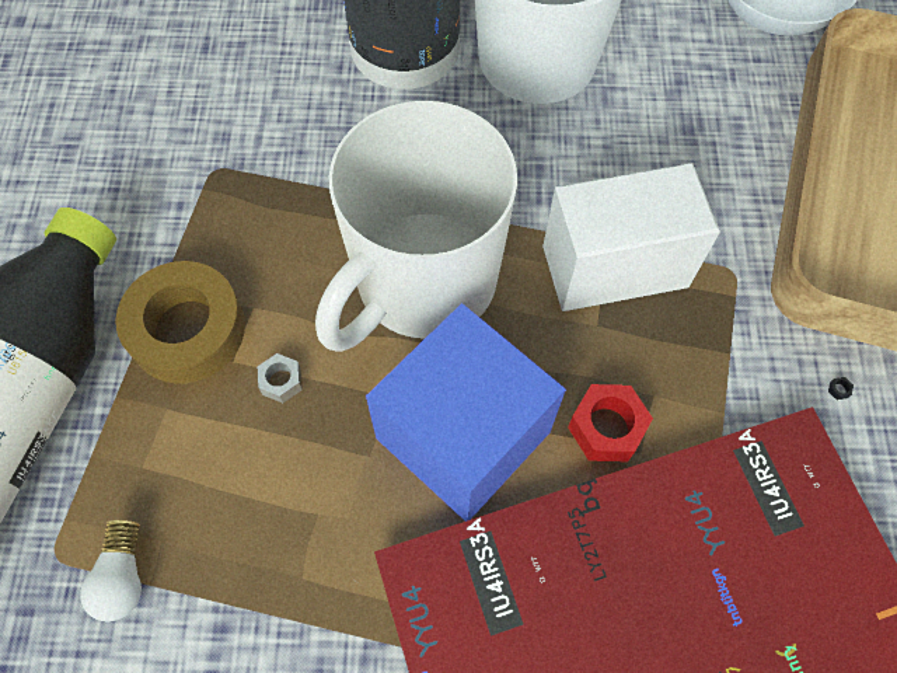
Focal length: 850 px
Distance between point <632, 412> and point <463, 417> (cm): 9.2
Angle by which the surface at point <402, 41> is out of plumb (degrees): 0
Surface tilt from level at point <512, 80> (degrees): 85
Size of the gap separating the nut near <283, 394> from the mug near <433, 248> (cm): 2.5
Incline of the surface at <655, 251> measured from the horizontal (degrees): 90
